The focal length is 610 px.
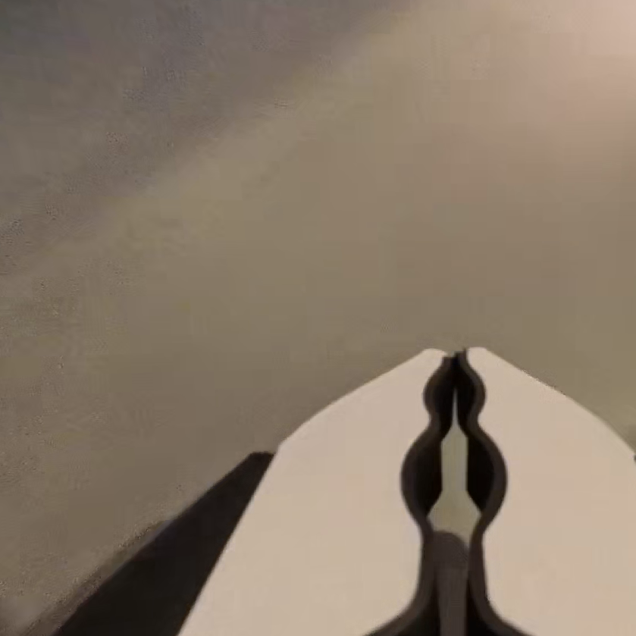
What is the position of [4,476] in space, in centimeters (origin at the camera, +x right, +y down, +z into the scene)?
(-7.0, 3.8, 15.8)

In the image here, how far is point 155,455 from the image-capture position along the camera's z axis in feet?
0.52

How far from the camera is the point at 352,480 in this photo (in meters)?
0.09

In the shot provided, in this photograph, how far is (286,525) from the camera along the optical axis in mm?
82

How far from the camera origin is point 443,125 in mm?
200

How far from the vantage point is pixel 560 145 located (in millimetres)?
198

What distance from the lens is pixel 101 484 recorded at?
0.513 ft

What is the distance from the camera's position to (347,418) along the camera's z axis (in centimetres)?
10.2

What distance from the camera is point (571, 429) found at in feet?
0.30

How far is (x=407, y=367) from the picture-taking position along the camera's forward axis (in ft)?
0.38
